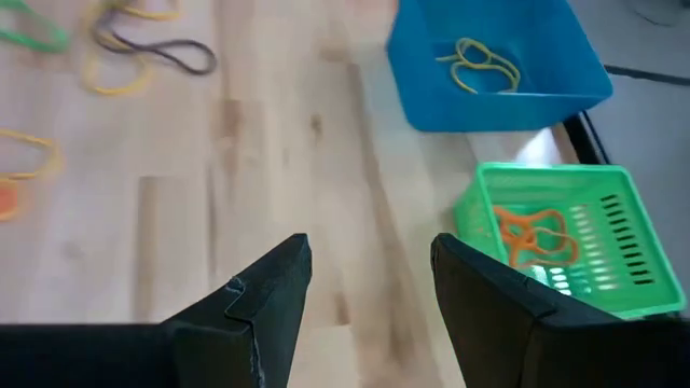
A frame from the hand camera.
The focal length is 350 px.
Q1. Find the real distance, not the image one, between the blue basket at x=496, y=65 and the green basket at x=561, y=237.
1) 0.404 meters 2) 0.190 meters
A1. 2) 0.190 meters

Q2. Tell me: point x=190, y=44 or the blue basket at x=496, y=65, which is nearer the camera?
1) the blue basket at x=496, y=65 2) point x=190, y=44
A2. 2) point x=190, y=44

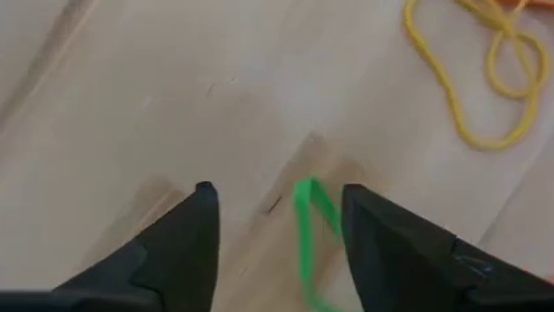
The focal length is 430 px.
Q3. Find the real distance, not the image one, between point x=480, y=54 and the worktop at x=15, y=42.
1) 0.183 meters 2) 0.286 meters 3) 0.449 meters 4) 0.117 meters
A3. 1) 0.183 meters

Q4. Tell me: point x=499, y=1 or the worktop at x=15, y=42, which is nearer the camera?
1) the worktop at x=15, y=42 2) point x=499, y=1
A4. 1) the worktop at x=15, y=42

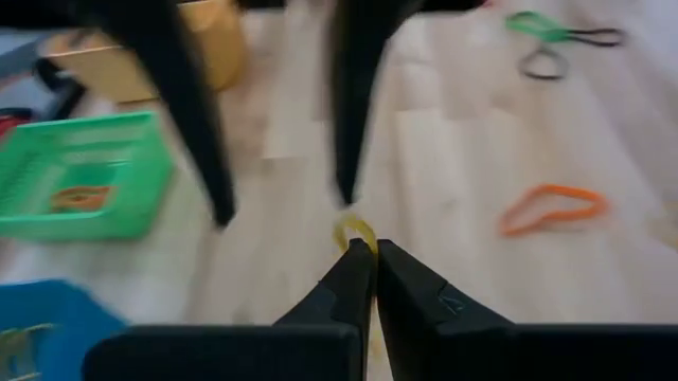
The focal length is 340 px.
Q5. Find the real distance, not the image one, between point x=265, y=65 and point x=144, y=212.
1) 0.124 meters 2) 0.228 meters
A5. 2) 0.228 meters

Q6. Tell me: point x=653, y=319 or point x=128, y=260, which is nearer the camera?
1) point x=653, y=319 2) point x=128, y=260
A6. 1) point x=653, y=319

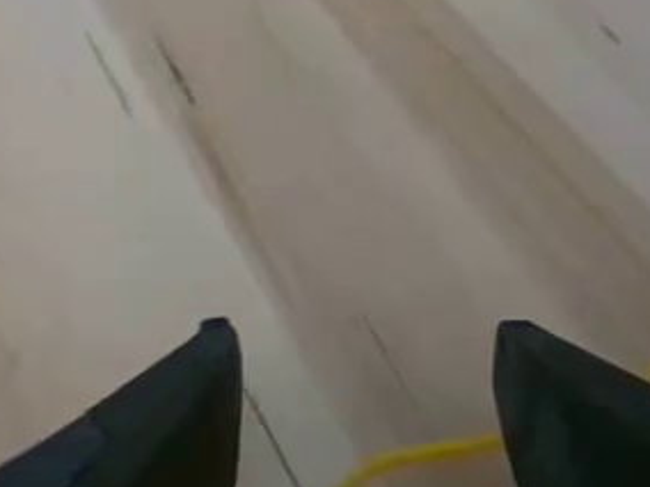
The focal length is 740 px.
Q7. Find the real distance, not the image one, between point x=280, y=131 and point x=522, y=108.
1) 0.015 meters 2) 0.027 meters 3) 0.051 meters 4) 0.094 meters
A7. 3) 0.051 meters

Q8. Tell me: point x=429, y=104 or point x=339, y=316, which is nearer the camera?
1) point x=339, y=316 2) point x=429, y=104
A8. 1) point x=339, y=316

